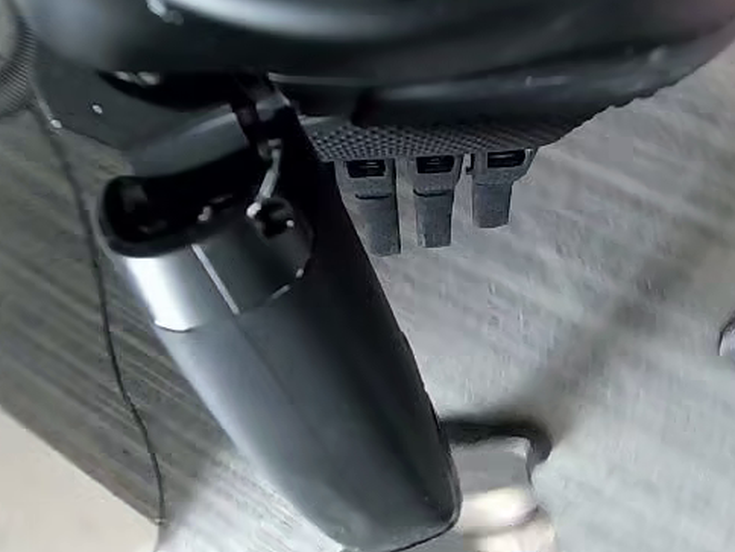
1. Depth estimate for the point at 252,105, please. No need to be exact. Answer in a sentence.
The distance between the lens and the point at 252,105 is 0.07 m.
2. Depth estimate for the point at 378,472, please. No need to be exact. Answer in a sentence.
The distance between the lens and the point at 378,472 is 0.10 m.
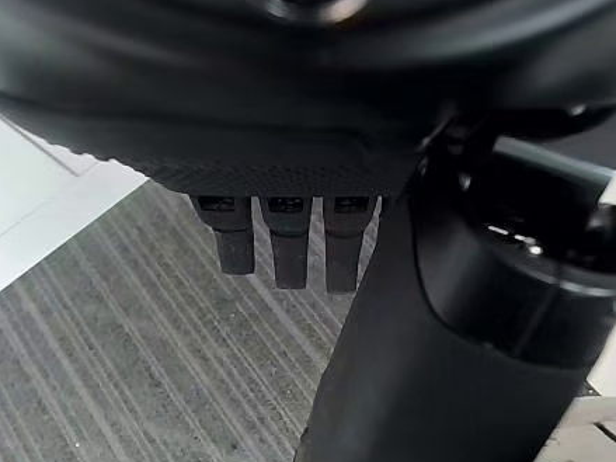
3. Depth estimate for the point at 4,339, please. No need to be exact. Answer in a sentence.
The distance between the lens and the point at 4,339 is 0.69 m.
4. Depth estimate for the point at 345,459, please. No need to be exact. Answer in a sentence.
The distance between the lens and the point at 345,459 is 0.08 m.
